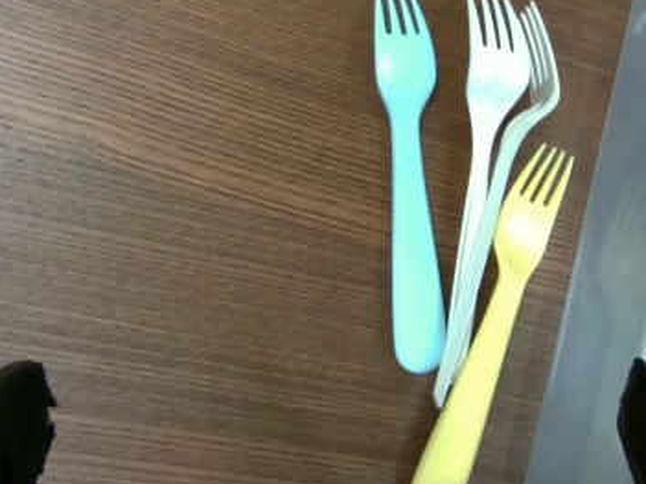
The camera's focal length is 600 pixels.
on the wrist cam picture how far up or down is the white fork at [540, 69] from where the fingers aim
0.4 cm up.
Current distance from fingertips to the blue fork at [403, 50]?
17.3 cm.
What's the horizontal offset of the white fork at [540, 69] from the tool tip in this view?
8.5 cm to the right.
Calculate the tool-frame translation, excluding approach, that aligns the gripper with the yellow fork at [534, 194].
8.5 cm to the right, then 4.7 cm down.
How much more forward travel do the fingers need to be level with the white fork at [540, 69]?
17.5 cm.
